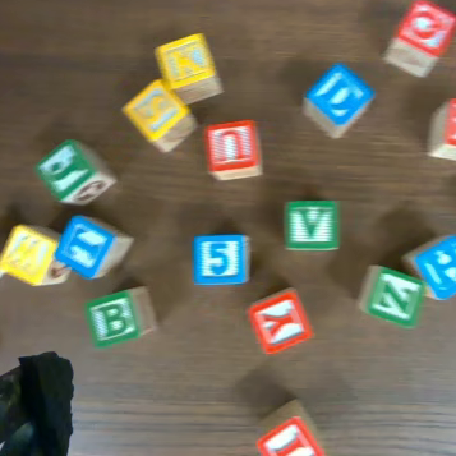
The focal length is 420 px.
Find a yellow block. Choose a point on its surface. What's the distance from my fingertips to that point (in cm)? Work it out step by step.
Where the fingertips would meet: pixel (272, 373), depth ≈ 9.5 cm
Yellow block: pixel (183, 55), depth ≈ 26.4 cm
Ahead = object depth - fingertip depth = 26.4 - 9.5 = 16.9 cm
Right of the fingertips ≈ -5.9 cm
Down from the fingertips ≈ -14.3 cm
Total distance = √(ahead² + right² + down²) = √(16.9² + (-5.9)² + (-14.3)²) = 22.9 cm
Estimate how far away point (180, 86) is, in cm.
26.4
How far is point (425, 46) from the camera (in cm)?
25.8
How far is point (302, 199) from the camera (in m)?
0.29
